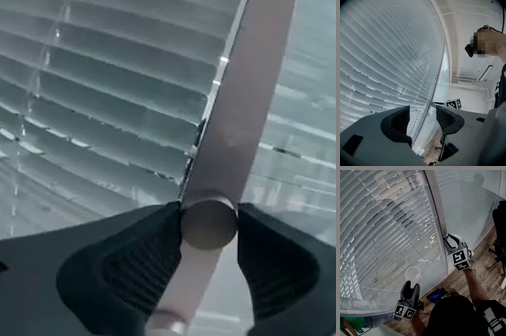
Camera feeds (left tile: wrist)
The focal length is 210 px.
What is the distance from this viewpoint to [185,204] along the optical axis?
0.380 feet

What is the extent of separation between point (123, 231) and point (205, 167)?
0.055 meters

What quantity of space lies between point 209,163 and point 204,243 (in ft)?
0.147

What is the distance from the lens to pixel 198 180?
0.118 metres

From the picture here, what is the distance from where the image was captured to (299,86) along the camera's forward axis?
0.122 meters

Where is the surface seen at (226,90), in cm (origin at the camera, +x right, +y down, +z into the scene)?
(3.2, -4.2, 10.7)

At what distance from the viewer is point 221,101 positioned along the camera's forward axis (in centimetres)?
11.0

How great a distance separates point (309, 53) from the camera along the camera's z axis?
0.113 meters

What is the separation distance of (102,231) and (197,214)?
0.049 metres

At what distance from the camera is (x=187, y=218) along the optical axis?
11.4cm

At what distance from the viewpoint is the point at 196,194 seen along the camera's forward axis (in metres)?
0.118

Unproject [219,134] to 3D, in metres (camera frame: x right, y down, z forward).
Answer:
(0.028, -0.018, 0.111)

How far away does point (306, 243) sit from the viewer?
0.228 feet

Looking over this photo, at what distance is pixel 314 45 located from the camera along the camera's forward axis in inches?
4.32

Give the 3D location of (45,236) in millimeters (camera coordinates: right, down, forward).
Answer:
(-51, 31, 86)
